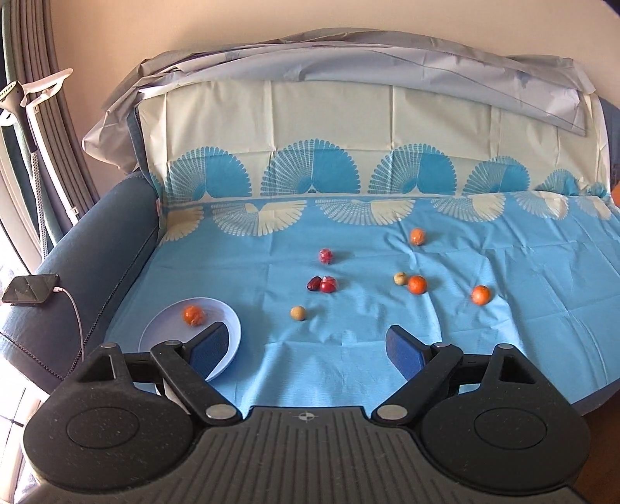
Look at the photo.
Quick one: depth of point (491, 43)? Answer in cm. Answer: Approx. 63.4 cm.
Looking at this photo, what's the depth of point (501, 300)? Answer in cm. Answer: Approx. 47.1 cm.
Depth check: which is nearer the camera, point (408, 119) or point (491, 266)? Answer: Point (491, 266).
